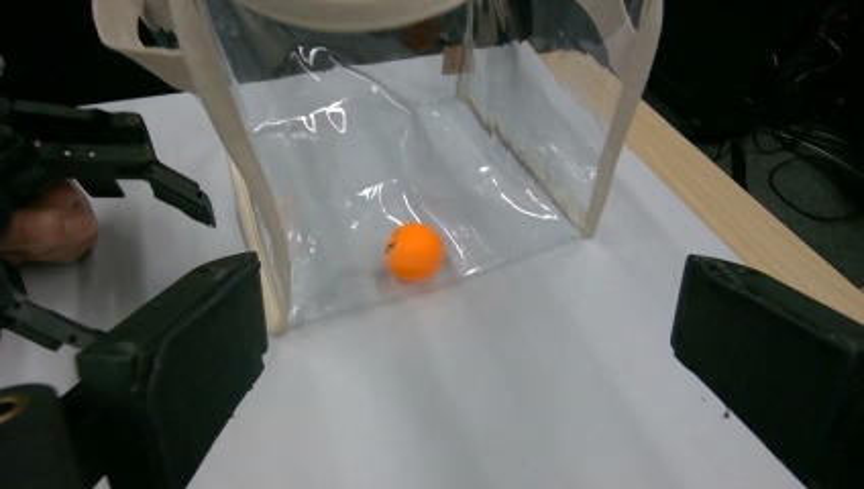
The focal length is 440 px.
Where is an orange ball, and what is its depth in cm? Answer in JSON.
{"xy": [414, 245], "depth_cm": 28.3}
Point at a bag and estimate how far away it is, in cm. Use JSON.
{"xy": [433, 113], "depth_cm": 42.7}
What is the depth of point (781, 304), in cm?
7.0
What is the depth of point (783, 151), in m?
1.470
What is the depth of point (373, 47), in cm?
45.4
